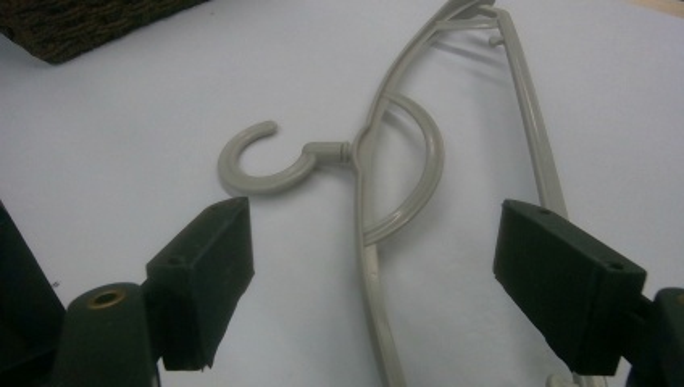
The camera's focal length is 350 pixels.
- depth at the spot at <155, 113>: 25.2 centimetres
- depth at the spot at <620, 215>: 19.3 centimetres
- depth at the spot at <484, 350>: 15.3 centimetres
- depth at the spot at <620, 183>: 20.6 centimetres
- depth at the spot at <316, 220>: 19.6 centimetres
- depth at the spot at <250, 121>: 24.5 centimetres
